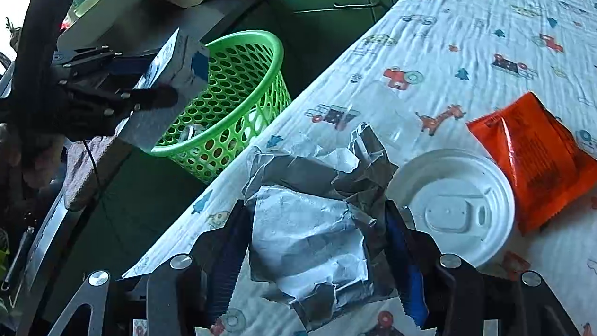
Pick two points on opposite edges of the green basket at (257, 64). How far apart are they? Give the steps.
Real size ≈ 24.8 cm
Opposite edges: (194, 176), (270, 32)
Size in pixels = √((270 − 194)² + (176 − 32)²) = 163 px
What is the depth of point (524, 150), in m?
0.166
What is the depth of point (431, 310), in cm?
6.0
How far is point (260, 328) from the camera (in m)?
0.179
